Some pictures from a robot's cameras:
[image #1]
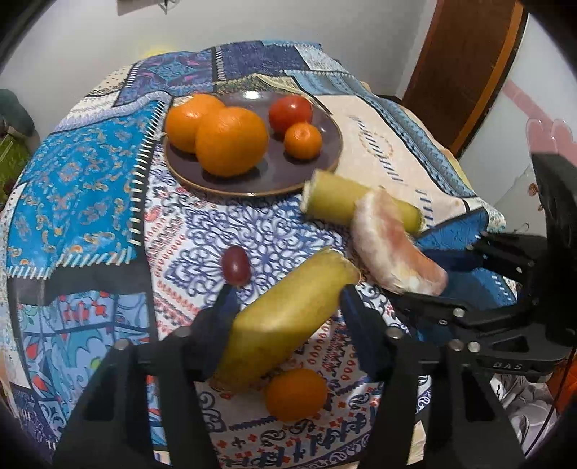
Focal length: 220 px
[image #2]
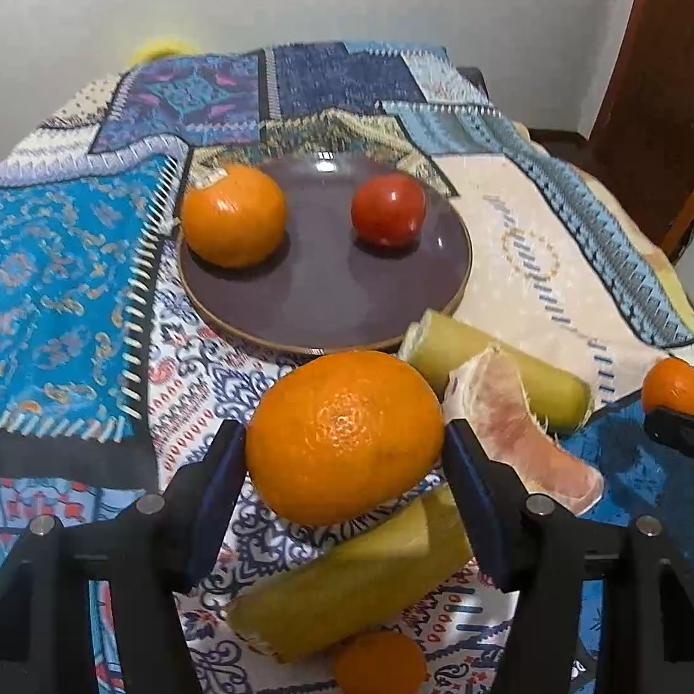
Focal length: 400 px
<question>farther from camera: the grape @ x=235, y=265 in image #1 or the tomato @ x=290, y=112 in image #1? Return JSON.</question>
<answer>{"answer": "tomato"}</answer>
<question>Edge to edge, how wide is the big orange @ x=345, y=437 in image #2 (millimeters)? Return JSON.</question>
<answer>{"answer_mm": 58}</answer>
